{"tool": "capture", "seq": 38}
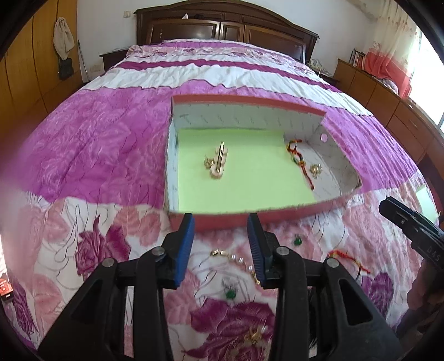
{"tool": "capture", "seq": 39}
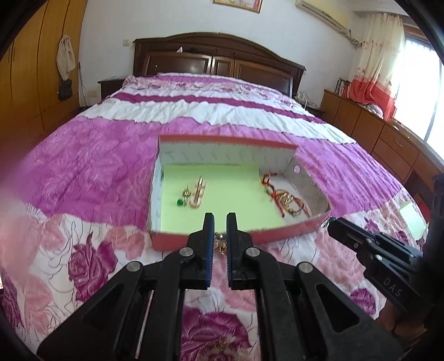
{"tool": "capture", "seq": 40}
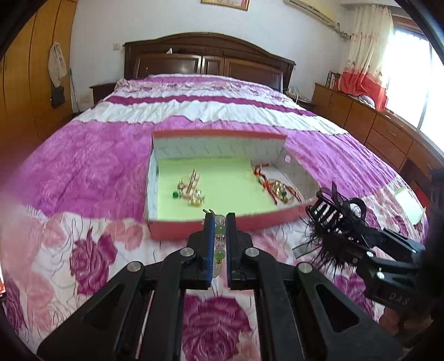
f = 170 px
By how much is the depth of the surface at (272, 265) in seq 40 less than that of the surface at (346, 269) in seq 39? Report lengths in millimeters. 121
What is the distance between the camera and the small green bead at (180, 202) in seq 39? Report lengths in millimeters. 261
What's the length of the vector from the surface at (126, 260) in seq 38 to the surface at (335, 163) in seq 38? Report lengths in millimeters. 347
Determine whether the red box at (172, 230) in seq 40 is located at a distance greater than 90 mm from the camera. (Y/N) Y
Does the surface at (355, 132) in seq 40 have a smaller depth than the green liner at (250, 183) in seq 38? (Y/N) N
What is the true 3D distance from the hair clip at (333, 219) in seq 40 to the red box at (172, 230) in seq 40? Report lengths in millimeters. 177
